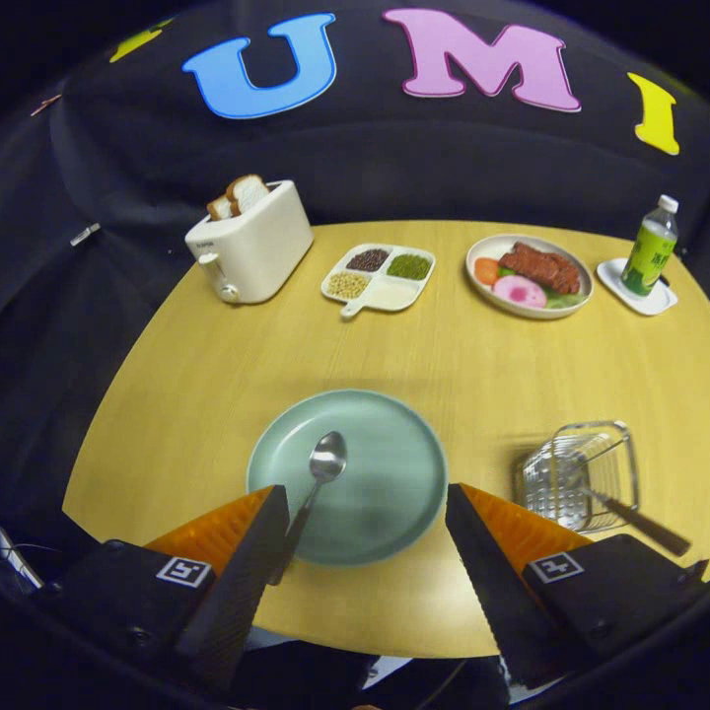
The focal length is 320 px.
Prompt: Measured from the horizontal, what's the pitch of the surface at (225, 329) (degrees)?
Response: 0°

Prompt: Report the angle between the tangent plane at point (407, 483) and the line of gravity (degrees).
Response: 87°

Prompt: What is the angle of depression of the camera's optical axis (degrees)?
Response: 51°

